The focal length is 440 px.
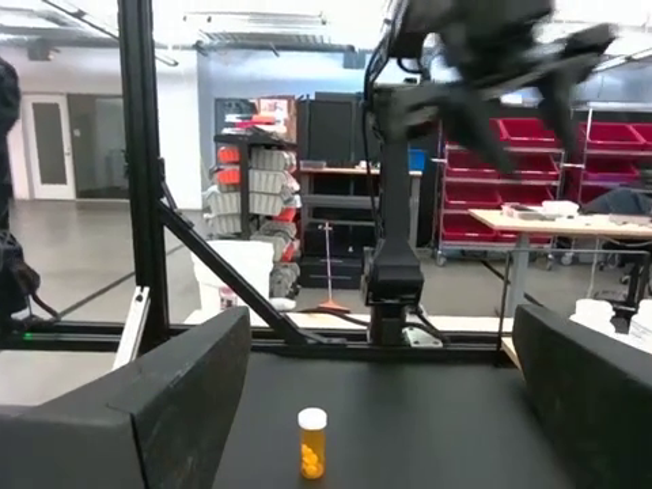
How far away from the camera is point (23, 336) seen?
0.684 metres

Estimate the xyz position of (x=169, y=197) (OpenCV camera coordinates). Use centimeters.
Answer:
(-22.6, -6.8, 64.0)

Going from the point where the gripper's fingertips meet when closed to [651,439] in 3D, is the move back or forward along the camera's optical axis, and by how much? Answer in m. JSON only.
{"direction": "back", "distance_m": 0.045}

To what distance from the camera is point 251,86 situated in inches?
200.48

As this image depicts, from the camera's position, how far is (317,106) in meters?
4.305

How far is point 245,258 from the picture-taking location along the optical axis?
2442 millimetres

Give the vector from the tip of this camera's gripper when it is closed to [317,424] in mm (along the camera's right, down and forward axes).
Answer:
(-22, 149, 301)

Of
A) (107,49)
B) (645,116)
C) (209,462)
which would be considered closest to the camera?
(209,462)

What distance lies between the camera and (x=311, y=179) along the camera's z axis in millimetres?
4377

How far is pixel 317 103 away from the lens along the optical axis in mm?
4301

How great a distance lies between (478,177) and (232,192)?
87.91 inches

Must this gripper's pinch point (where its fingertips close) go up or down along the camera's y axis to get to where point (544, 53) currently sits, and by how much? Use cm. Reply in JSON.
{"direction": "up", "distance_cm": 16.5}

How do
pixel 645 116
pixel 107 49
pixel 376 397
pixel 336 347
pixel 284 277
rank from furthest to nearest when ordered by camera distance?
pixel 107 49 > pixel 645 116 > pixel 284 277 > pixel 336 347 > pixel 376 397

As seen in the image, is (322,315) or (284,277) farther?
(284,277)

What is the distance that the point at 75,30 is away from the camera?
477.3 cm

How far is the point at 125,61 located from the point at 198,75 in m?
4.655

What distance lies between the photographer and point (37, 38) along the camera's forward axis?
4.760 meters

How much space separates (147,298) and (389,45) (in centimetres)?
48.4

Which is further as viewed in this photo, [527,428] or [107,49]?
[107,49]

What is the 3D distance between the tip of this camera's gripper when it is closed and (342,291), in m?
3.562

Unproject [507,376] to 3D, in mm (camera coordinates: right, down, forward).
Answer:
(257, 188, 613)

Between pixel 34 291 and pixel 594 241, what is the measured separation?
360.7 centimetres

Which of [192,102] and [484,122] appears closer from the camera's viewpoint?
[484,122]

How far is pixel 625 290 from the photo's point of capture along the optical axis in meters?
3.308

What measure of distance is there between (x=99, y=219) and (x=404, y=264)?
5.249 meters

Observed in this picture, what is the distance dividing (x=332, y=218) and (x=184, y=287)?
172.3cm

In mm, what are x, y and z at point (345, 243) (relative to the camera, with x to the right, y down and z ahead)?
(194, -6, 4296)
